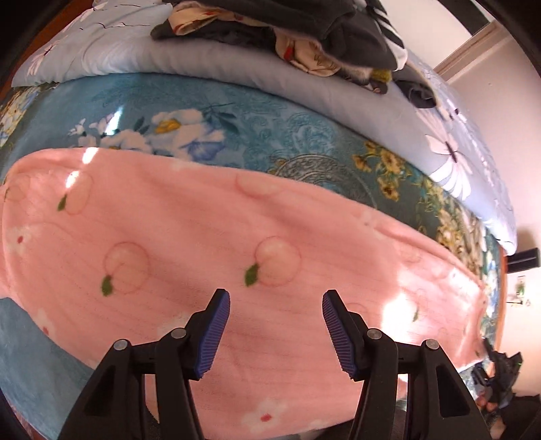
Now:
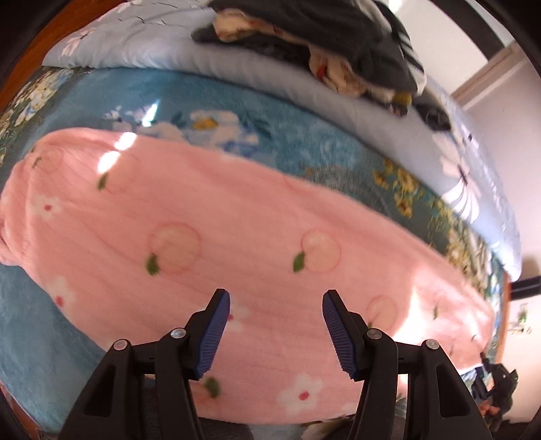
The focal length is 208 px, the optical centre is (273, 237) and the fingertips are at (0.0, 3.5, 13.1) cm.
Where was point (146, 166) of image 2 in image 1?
[100, 183]
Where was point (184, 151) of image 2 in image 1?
[137, 162]
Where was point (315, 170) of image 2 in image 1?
[287, 161]
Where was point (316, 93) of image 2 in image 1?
[284, 78]
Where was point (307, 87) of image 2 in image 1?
[274, 72]
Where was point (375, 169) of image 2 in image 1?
[355, 153]
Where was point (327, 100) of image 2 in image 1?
[297, 84]
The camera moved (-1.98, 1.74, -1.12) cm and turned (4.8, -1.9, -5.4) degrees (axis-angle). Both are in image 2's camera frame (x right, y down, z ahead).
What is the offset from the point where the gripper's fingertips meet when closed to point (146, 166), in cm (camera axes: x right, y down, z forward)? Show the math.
Match in image 1: (100, 183)
Lens distortion: too large to triangulate
Estimated depth ~ 15.8 cm
Right of the camera ~ -11.7 cm
Down from the camera ~ -6.6 cm
Offset = (right, down, depth) - fingertips = (-11.7, -6.6, 15.8) - (0.0, 3.5, 13.1) = (-11.7, -10.1, 2.7) cm
Between the fingers? no
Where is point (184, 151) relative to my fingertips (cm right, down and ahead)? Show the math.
Match in image 1: (137, 162)
Lens distortion: too large to triangulate
Estimated depth ~ 17.5 cm
Right of the camera ~ -8.6 cm
Down from the camera ~ -8.3 cm
Offset = (right, down, depth) - fingertips = (-8.6, -8.3, 17.5) - (0.0, 3.5, 13.1) = (-8.6, -11.8, 4.4) cm
Between the fingers? no
